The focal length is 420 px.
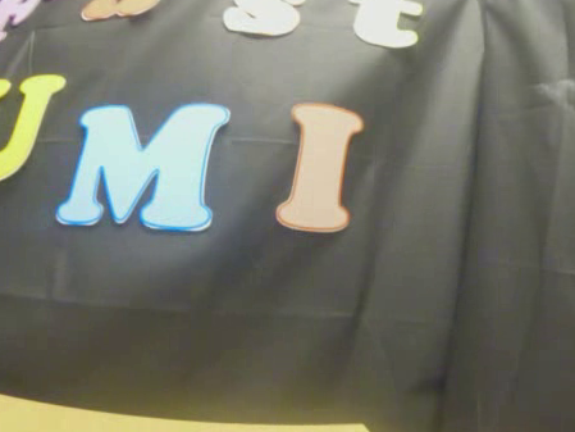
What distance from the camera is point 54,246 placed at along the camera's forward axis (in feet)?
2.656

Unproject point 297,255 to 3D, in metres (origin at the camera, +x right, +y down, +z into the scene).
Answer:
(0.023, 0.101, 0.922)

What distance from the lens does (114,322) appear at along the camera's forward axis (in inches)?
31.39

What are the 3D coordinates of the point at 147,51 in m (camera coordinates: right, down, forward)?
(-0.373, -0.482, 0.934)

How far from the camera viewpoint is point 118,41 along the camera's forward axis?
926mm

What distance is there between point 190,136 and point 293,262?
0.403m

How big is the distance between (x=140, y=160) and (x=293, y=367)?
0.627 metres

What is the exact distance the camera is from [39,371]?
0.739 meters

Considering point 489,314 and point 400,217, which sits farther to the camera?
point 400,217

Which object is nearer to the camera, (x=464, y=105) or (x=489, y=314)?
(x=489, y=314)

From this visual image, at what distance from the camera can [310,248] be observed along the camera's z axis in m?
0.935

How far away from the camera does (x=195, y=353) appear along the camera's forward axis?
2.691ft

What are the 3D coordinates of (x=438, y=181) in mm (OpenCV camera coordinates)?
(363, -105, 953)

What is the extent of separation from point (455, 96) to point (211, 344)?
0.907 m

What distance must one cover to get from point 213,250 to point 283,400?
411mm

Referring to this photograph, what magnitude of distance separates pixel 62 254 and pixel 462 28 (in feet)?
3.959

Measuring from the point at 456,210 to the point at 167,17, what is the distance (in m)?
0.965

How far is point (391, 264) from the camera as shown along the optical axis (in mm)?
947

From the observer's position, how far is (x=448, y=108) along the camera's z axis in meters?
0.978

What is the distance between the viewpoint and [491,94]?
93.0 cm
